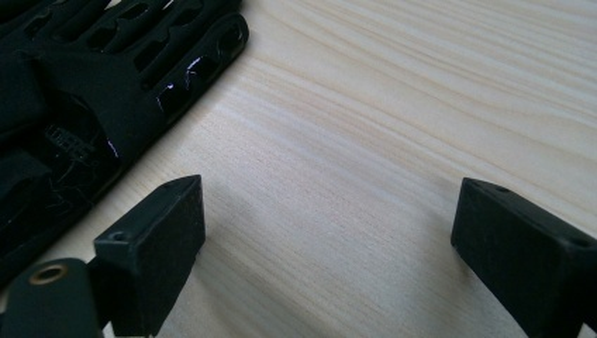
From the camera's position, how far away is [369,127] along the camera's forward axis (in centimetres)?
12.5

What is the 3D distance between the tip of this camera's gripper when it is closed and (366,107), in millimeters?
42

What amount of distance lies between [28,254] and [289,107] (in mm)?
103

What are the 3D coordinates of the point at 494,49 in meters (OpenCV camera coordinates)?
(0.095, -0.057, 0.146)

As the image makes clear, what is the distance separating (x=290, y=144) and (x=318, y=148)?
0.011 m

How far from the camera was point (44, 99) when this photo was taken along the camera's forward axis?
0.352 feet

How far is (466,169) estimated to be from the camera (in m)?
0.116

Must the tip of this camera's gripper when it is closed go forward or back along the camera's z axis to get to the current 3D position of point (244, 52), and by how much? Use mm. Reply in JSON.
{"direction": "forward", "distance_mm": 32}

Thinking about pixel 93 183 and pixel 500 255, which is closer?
pixel 500 255

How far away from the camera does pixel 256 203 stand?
0.109 meters

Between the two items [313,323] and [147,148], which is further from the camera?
[147,148]

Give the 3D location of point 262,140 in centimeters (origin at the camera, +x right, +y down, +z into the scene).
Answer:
(-1.4, -1.1, 12.1)

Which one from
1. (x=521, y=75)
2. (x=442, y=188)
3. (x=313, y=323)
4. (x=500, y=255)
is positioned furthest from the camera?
(x=521, y=75)

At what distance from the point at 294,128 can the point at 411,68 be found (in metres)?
0.064

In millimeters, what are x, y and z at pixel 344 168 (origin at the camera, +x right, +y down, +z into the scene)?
(17, 0, 116)

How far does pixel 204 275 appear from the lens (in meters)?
0.097

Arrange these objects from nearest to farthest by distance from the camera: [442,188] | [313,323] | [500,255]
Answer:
[500,255]
[313,323]
[442,188]

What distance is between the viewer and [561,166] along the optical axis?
0.380ft

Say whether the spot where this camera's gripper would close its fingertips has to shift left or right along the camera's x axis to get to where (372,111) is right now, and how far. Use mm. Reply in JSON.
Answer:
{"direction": "right", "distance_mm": 22}

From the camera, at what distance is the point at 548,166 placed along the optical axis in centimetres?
11.6

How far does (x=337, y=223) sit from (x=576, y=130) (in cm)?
10.7

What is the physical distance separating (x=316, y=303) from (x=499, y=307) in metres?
0.057

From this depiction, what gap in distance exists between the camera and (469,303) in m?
0.094

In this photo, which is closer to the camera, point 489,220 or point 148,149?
point 489,220

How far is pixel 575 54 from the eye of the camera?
5.67 inches

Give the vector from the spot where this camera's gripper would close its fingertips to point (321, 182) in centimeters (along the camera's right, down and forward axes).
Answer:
(0.0, -0.2, 0.1)
